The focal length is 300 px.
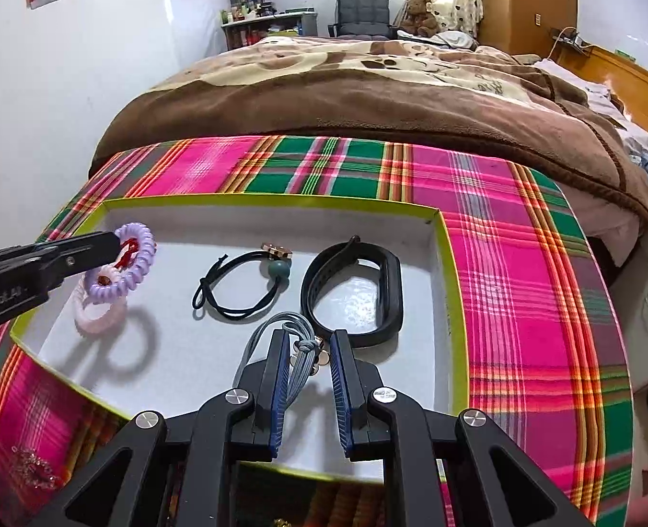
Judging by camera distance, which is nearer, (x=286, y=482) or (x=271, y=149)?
(x=286, y=482)

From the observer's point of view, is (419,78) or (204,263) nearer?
(204,263)

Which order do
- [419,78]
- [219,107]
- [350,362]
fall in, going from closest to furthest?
[350,362] → [219,107] → [419,78]

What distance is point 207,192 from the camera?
259 millimetres

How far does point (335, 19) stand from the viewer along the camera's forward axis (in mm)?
1957

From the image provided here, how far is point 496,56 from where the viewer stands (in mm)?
957

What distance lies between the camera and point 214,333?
0.518 feet

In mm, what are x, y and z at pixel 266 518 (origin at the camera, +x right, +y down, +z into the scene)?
(-24, 115, 94)

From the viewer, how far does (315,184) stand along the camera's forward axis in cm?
25.0

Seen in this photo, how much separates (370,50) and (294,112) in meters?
0.767

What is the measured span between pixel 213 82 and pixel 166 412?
83.1 cm

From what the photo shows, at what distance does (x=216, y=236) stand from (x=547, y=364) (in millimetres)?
241

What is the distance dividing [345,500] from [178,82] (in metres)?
1.004

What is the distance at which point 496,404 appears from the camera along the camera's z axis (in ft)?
0.402

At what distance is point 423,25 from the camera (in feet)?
5.731

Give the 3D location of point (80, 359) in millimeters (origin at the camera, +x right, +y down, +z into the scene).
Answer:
(-164, 66, 141)

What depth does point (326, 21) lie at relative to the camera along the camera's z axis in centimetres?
201.4
